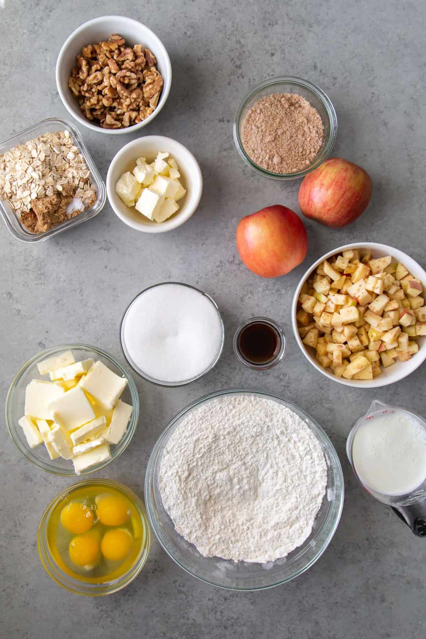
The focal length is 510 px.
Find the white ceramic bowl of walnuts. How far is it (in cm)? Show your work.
Location: (126, 75)
Edges: (107, 15), (121, 133)
Span in the image = √((121 − 107)² + (133 − 15)²) = 119 px
Physical span ≈ 13.2 cm
Depth = focal length × physical span ÷ span in the image = 510 × 13.2 ÷ 119 = 56.6 cm
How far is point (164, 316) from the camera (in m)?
0.574
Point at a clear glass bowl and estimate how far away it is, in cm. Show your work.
Location: (246, 570)
Edges: (151, 520), (340, 512)
Span in the image = √((340 − 151)² + (520 − 512)²) = 189 px
Physical span ≈ 21.2 cm
Depth = focal length × physical span ÷ span in the image = 510 × 21.2 ÷ 189 = 57.2 cm
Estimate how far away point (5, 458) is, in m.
0.613
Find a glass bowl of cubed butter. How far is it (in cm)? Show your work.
Location: (72, 409)
Edges: (15, 442), (130, 376)
Span in the image = √((130 − 15)² + (442 − 376)²) = 133 px
Physical span ≈ 14.8 cm
Depth = focal length × physical span ÷ span in the image = 510 × 14.8 ÷ 133 = 56.8 cm
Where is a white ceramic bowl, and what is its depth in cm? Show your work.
Location: (97, 36)
Edges: (57, 87), (159, 39)
Span in the image = √((159 − 57)² + (87 − 39)²) = 113 px
Physical span ≈ 12.5 cm
Depth = focal length × physical span ÷ span in the image = 510 × 12.5 ÷ 113 = 56.4 cm
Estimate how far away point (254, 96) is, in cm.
57.9
